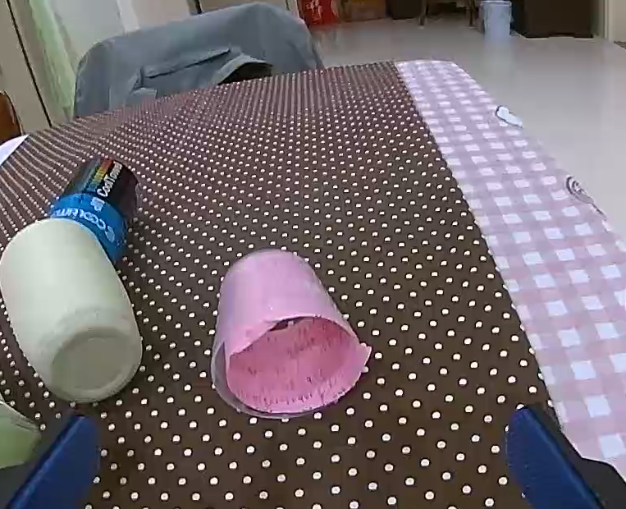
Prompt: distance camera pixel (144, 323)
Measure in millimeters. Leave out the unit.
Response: 317

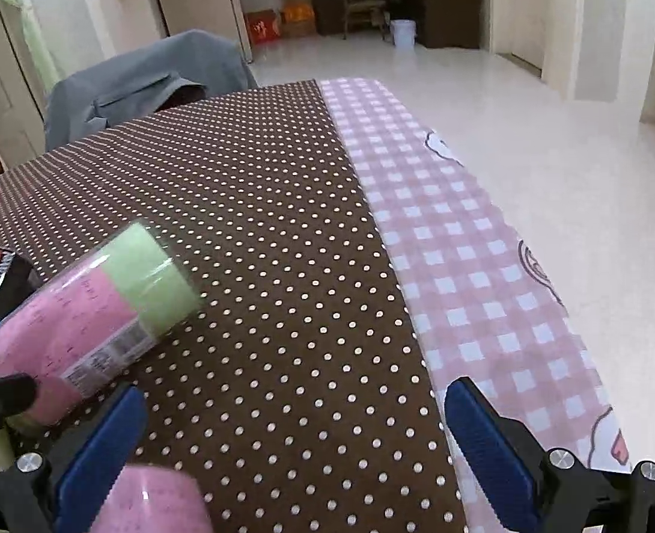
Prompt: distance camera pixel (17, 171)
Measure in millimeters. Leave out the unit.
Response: 466

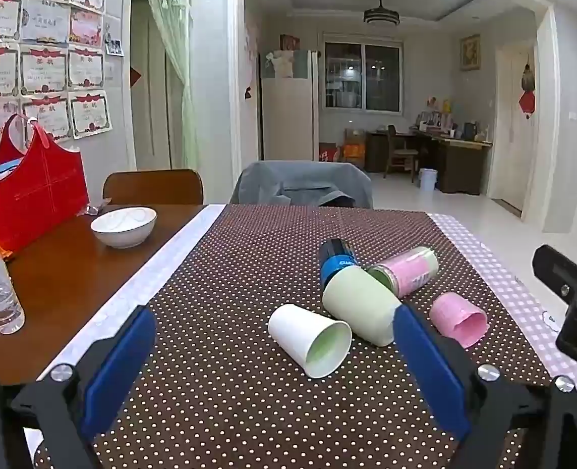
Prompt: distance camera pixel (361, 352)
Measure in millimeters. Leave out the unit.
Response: 380

